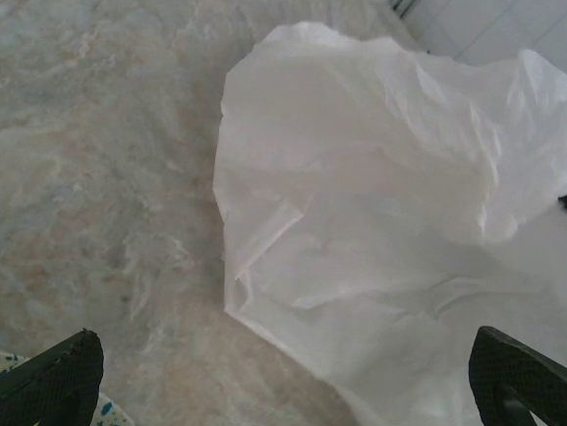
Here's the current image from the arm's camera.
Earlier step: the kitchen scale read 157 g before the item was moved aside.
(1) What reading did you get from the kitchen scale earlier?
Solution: 157 g
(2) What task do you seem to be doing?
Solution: Handling a thin white plastic bag
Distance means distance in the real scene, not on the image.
(3) Measure how far point 191,328 and point 142,114 are from each other.
Solution: 18.5 cm
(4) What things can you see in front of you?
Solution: A crumpled white bag on a marbled counter, part of a pale item with blue-green specks, some white tiles and two dark gripper fingers.
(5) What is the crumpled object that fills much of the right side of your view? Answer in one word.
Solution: Bag
(6) what's the real distance the marbled counter at 85,127 to the point at 118,422
Solution: 21.3 cm
(7) Distance between point 276,249 and point 234,386 please
Solution: 10.2 cm
(8) quick check: the point at 118,422 or the marbled counter at 85,127 closer to cam?
Solution: The point at 118,422
